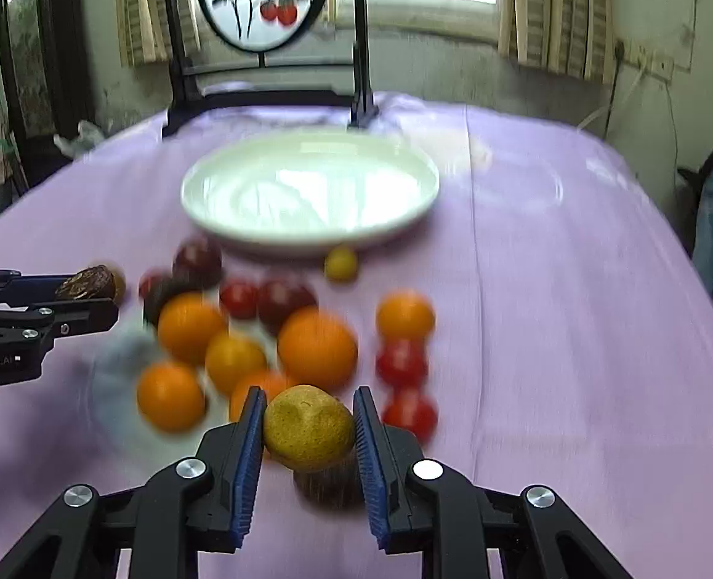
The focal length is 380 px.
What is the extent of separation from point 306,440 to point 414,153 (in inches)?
14.37

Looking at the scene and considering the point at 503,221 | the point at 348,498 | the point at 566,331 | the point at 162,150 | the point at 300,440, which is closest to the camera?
the point at 300,440

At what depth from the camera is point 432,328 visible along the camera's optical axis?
23.2 cm

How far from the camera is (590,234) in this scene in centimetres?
33.5

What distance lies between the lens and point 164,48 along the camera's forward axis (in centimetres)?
99.6

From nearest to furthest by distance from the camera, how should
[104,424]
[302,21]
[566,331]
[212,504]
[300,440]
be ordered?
1. [212,504]
2. [300,440]
3. [104,424]
4. [566,331]
5. [302,21]

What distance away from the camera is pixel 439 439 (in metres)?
0.190

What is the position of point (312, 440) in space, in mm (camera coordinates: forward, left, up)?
(101, 12, -43)

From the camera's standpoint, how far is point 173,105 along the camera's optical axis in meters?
0.577

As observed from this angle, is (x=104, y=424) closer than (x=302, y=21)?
Yes

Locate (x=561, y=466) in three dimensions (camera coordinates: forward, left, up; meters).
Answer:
(0.170, -0.115, -0.094)

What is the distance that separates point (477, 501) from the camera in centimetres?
6.4

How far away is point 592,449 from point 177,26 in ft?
2.602

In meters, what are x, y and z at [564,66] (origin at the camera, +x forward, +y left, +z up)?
(0.754, -0.561, 0.575)

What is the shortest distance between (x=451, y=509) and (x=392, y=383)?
0.146 meters

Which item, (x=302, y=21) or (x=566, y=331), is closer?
(x=566, y=331)

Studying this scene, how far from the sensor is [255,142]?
0.434 metres

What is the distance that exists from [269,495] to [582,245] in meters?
0.339

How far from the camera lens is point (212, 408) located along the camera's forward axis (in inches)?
7.84

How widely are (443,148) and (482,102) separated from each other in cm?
74.3

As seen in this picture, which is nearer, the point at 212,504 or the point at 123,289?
the point at 212,504

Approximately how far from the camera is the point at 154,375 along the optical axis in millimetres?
180

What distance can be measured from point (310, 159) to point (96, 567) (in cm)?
44.7
